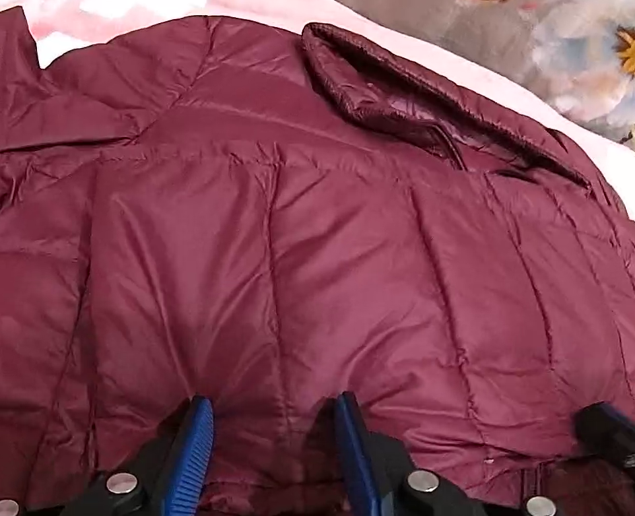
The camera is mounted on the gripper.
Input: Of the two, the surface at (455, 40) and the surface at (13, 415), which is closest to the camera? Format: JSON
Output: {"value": "surface at (13, 415)"}
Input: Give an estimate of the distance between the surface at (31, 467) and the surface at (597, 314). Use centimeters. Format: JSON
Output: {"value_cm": 27.1}
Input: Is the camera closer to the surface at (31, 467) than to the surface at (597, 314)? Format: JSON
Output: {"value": true}
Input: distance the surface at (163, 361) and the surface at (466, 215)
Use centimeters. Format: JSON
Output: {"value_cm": 16.0}
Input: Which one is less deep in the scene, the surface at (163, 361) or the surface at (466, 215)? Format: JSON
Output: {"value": "surface at (163, 361)"}
